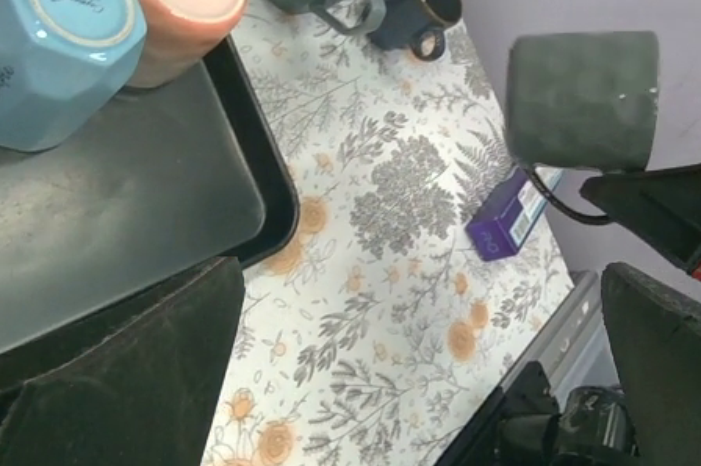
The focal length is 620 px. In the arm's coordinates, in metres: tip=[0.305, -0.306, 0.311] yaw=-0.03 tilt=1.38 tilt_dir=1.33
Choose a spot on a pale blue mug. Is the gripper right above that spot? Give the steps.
Pale blue mug: at (43, 38)
Going straight down, the gripper lands at: (26, 373)
Gap right in the picture ≈ -0.059 m (measured parallel to the ground, though from here the point appears right of the landing spot)
Gap up in the picture ≈ 0.128 m
Picture right, in the arm's axes = (cos(yaw), sin(yaw)) = (cos(-0.03), sin(-0.03)) = (1.000, -0.030)
Picture up, in the arm's axes = (-sin(yaw), cos(yaw)) = (0.030, 1.000)
Move = gap right · picture right + gap up · picture up = -0.059 · (1.000, -0.030) + 0.128 · (0.030, 1.000) = (-0.055, 0.130) m
New position = tip + move = (0.305, -0.306) + (-0.055, 0.130) = (0.250, -0.176) m
Length of the move = √((-0.055)² + 0.130²) = 0.141 m
Lined up (within 0.02 m)? 0.141 ≥ 0.02, so no
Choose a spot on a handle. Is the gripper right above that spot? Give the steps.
Handle: at (373, 14)
Going straight down, the gripper lands at: (26, 373)
Gap right in the picture ≈ 0.137 m
Gap up in the picture ≈ 0.266 m
Picture right, in the arm's axes = (cos(yaw), sin(yaw)) = (cos(-0.03), sin(-0.03)) = (1.000, -0.030)
Picture up, in the arm's axes = (-sin(yaw), cos(yaw)) = (0.030, 1.000)
Move = gap right · picture right + gap up · picture up = 0.137 · (1.000, -0.030) + 0.266 · (0.030, 1.000) = (0.145, 0.262) m
New position = tip + move = (0.305, -0.306) + (0.145, 0.262) = (0.450, -0.044) m
Length of the move = √(0.145² + 0.262²) = 0.299 m
Lined up (within 0.02 m)? 0.299 ≥ 0.02, so no
